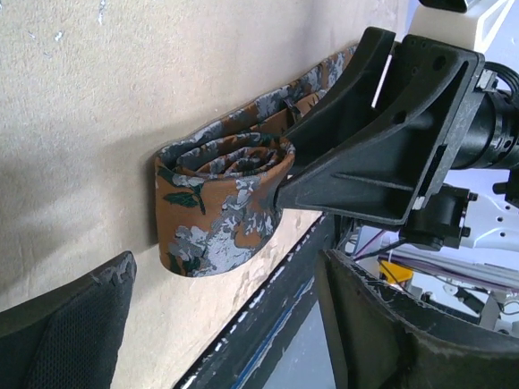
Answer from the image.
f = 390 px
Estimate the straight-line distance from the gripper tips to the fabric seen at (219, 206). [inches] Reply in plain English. 1.2in.
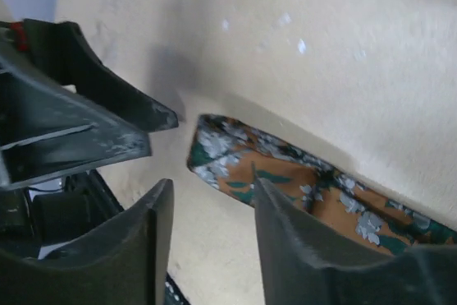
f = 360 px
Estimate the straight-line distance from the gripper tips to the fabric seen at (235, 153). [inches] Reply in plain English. 2.0in.
